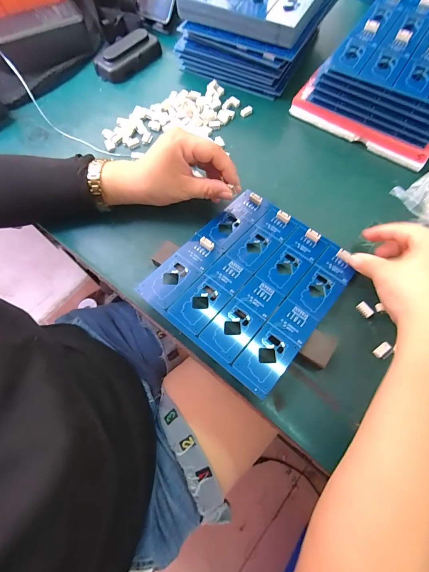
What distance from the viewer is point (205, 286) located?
307 millimetres

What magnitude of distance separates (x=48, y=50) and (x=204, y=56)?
26.2cm

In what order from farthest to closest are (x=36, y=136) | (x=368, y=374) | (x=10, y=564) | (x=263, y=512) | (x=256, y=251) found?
(x=263, y=512), (x=36, y=136), (x=256, y=251), (x=368, y=374), (x=10, y=564)

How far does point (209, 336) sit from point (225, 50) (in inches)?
15.85

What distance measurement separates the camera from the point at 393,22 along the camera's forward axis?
0.393 m

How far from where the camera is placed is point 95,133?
423 millimetres

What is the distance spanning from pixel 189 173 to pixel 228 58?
0.239 metres

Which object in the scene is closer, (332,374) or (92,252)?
(332,374)

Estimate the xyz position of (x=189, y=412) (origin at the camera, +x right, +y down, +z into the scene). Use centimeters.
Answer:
(-3.2, 16.5, 39.1)

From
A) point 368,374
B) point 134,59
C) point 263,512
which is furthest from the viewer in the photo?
point 263,512

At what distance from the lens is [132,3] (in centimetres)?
50.6

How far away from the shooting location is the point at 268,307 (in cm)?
29.7

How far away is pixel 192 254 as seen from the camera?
1.065ft

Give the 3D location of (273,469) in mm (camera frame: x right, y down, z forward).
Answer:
(198, 612, 1001)

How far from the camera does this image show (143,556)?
0.318m

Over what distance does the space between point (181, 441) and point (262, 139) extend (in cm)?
41.6

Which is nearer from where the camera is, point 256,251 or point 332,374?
point 332,374

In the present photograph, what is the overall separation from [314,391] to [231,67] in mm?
449

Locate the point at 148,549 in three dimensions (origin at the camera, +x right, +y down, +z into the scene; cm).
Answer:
(-7.1, 28.3, 32.1)

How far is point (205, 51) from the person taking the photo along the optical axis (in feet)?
1.435

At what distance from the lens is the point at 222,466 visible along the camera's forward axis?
0.355 meters

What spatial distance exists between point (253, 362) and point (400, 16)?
48.6 cm

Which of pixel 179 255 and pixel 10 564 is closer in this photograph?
pixel 10 564
